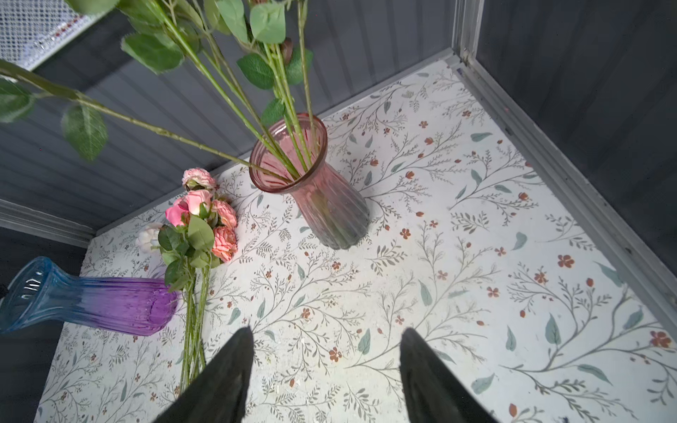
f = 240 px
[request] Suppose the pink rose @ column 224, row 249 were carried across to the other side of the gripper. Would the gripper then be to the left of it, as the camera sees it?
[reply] Yes.
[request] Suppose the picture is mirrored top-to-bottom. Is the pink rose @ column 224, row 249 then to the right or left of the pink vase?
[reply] Left.
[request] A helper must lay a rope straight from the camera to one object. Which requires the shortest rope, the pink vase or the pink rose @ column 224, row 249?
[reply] The pink vase.
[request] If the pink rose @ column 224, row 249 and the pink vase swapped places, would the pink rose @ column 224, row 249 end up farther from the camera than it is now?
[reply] No.
